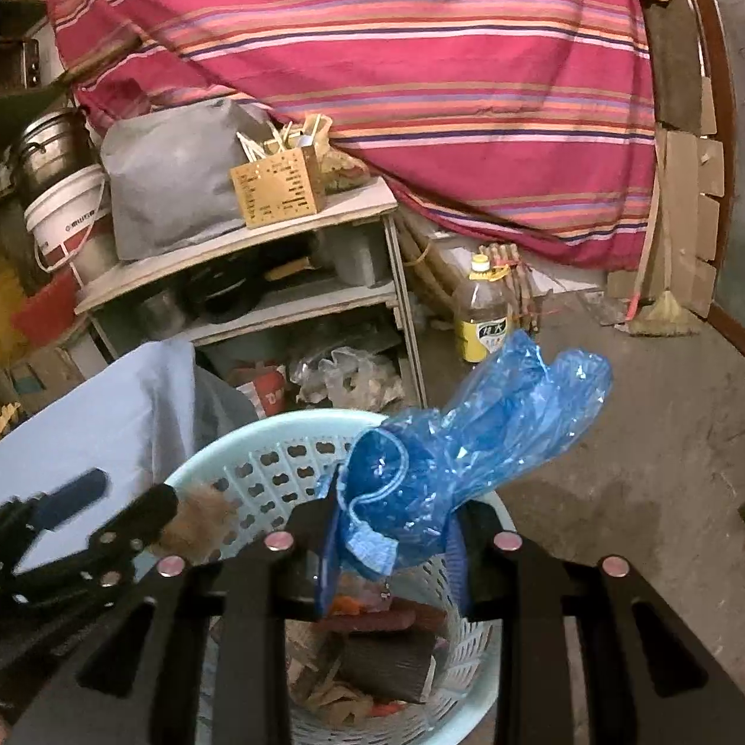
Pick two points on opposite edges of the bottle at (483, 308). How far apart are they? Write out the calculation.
Actual span ≈ 15.0 cm
Opposite edges: (455, 309), (510, 308)
Apparent span = √((510 − 455)² + (309 − 308)²) = 55 px
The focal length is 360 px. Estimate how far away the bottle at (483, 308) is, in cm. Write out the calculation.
Distance = focal length × actual span ÷ apparent span = 360 × 15.0 ÷ 55 = 98.2 cm
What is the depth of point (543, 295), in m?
1.265
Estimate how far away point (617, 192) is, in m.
0.921
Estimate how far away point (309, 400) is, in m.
0.959
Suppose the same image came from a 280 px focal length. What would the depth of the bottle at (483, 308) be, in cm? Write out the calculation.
Distance = focal length × actual span ÷ apparent span = 280 × 15.0 ÷ 55 = 76.4 cm
